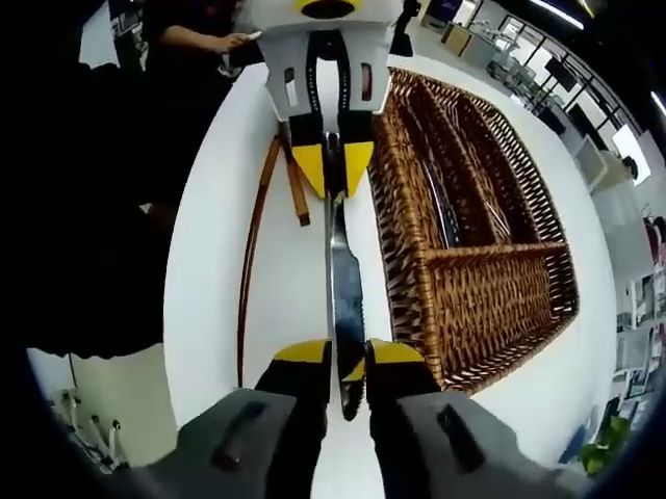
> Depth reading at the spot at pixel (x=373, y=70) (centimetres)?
Roughly 11.2 centimetres
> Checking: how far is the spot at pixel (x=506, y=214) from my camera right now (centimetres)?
Roughly 21.2 centimetres
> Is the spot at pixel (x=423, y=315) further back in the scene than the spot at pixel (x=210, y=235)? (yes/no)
No
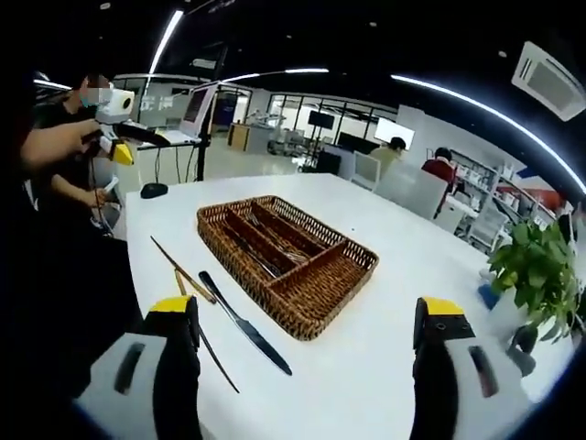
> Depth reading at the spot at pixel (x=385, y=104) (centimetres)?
Roughly 398.9 centimetres
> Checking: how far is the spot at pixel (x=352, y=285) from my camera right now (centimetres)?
Roughly 36.9 centimetres
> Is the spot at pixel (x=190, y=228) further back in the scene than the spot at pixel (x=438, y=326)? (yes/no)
Yes
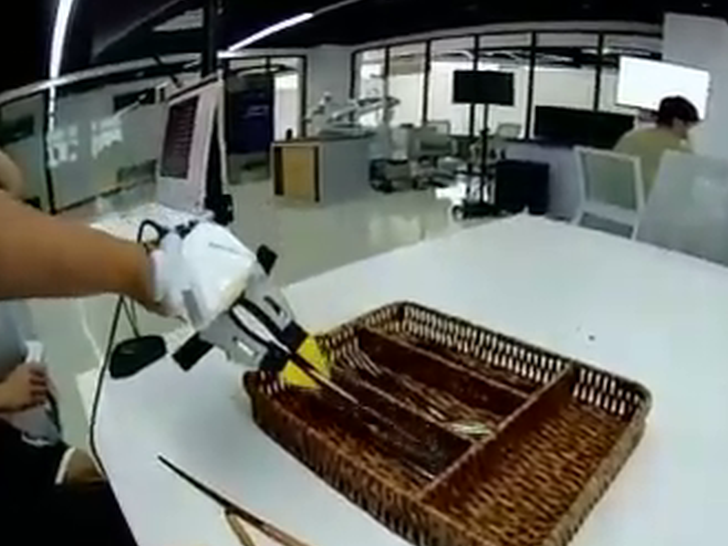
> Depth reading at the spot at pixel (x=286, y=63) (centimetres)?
Roughly 600.0 centimetres
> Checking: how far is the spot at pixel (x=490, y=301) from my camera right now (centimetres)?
Roughly 73.2 centimetres
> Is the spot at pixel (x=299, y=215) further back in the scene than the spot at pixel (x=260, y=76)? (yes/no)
No
